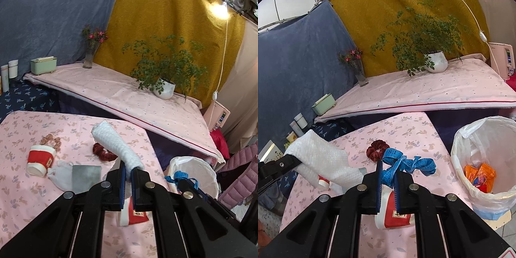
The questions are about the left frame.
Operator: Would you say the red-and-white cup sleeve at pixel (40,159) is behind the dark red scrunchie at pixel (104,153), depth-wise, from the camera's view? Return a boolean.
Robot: false
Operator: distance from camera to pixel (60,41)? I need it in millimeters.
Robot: 736 millimeters
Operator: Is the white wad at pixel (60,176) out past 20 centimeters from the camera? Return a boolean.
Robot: true
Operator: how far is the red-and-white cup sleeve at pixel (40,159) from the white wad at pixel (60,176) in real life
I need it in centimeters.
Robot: 7.2 centimeters
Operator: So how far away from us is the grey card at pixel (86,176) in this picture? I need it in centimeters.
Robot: 27.0 centimeters
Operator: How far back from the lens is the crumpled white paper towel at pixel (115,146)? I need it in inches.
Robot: 5.2 inches
